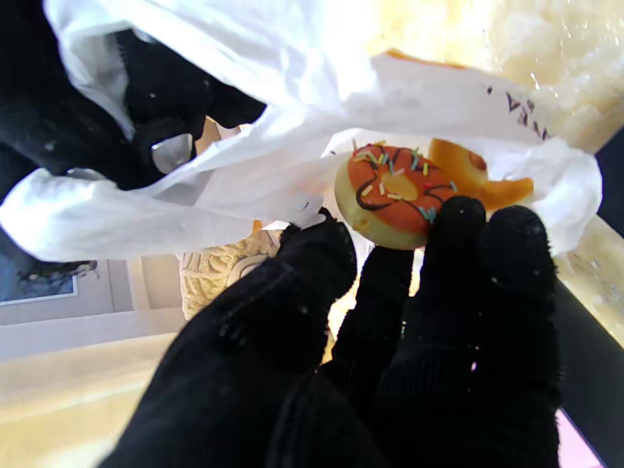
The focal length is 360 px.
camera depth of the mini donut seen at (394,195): 11 centimetres
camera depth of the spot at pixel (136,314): 46 centimetres
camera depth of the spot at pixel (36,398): 37 centimetres
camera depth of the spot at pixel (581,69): 21 centimetres
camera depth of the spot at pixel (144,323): 46 centimetres
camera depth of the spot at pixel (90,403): 38 centimetres
